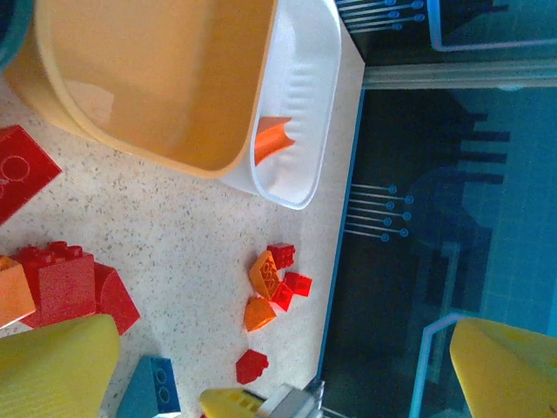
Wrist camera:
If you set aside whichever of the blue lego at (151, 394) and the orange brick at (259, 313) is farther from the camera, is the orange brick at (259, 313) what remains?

no

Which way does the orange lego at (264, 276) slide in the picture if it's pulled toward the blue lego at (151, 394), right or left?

left

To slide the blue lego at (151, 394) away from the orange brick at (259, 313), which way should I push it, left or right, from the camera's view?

left

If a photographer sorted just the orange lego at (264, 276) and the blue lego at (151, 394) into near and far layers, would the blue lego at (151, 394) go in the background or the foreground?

the foreground

